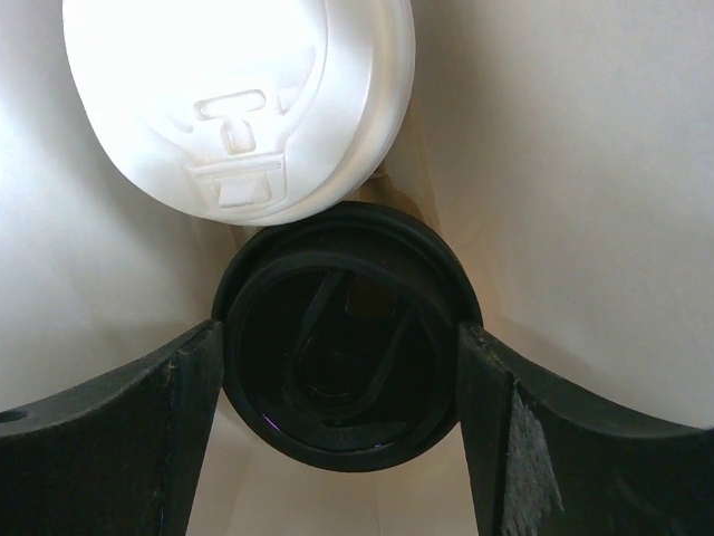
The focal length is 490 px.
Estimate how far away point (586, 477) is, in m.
0.063
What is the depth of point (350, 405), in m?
0.149
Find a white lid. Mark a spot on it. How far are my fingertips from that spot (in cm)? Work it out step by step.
Where the fingertips would meet: pixel (336, 330), depth ~ 14.9 cm
White lid: pixel (244, 94), depth ~ 11.3 cm
Ahead = object depth - fingertip depth = 11.3 - 14.9 = -3.6 cm
Right of the fingertips ~ -2.0 cm
Down from the fingertips ~ -5.9 cm
Straight-line distance = sqrt(ahead**2 + right**2 + down**2) = sqrt((-3.6)**2 + (-2.0)**2 + (-5.9)**2) = 7.2 cm
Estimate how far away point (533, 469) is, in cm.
8.2
